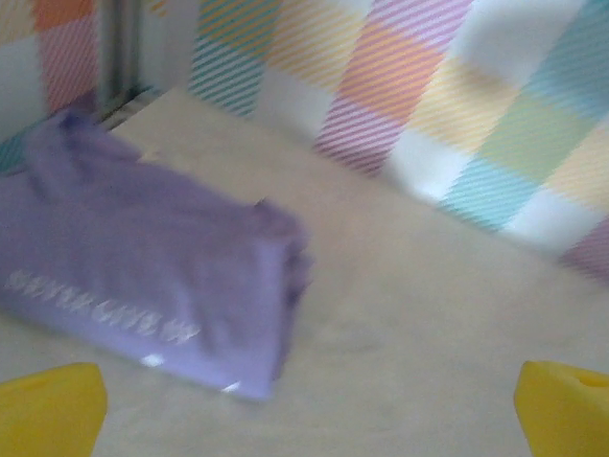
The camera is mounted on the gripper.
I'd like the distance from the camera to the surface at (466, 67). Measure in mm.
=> 418 mm.
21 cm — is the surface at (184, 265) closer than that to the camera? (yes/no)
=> No.
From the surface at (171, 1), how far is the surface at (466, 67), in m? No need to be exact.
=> 0.33 m.
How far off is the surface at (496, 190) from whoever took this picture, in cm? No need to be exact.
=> 49 cm.
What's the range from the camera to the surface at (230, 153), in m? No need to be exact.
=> 0.46 m.
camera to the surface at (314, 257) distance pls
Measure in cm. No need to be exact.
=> 39 cm.
